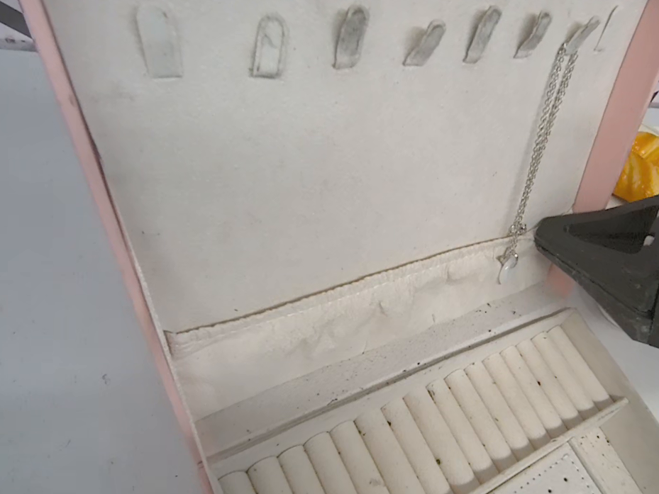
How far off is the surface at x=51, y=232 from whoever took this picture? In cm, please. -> approximately 36.8 cm
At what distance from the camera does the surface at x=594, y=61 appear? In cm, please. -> approximately 21.4 cm
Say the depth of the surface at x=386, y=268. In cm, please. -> approximately 23.7 cm
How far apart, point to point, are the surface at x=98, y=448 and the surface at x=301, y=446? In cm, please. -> approximately 12.0 cm
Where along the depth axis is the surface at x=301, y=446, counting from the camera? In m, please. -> approximately 0.235 m
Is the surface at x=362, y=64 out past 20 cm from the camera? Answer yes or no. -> no
